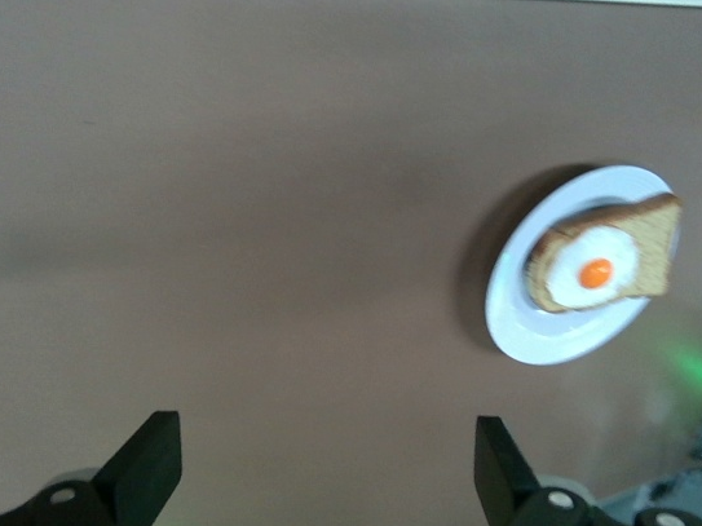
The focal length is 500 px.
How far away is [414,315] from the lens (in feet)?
1.573

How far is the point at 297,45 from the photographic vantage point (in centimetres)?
33.0

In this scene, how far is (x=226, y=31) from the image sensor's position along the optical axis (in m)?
0.313

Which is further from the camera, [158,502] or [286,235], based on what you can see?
[286,235]

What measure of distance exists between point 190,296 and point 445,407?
0.316 meters

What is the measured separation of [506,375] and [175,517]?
1.248 feet

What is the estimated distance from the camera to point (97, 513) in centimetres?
10.6

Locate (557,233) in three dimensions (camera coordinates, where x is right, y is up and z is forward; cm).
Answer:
(19.1, 2.8, 45.8)

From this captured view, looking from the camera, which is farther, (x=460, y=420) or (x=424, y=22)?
(x=460, y=420)

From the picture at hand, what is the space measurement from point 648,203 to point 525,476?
1.379ft

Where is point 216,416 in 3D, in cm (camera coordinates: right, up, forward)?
(-12.2, -14.0, 46.0)

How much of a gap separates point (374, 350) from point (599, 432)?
422 mm

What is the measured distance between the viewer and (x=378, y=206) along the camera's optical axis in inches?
16.09

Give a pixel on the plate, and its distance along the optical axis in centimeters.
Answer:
[512, 325], 49.1 centimeters

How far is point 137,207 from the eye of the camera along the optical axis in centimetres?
34.8

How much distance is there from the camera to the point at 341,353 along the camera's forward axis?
47.3cm

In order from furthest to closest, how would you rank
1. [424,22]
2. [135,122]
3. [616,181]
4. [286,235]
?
[616,181], [286,235], [424,22], [135,122]

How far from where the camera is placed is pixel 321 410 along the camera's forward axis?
0.500 meters
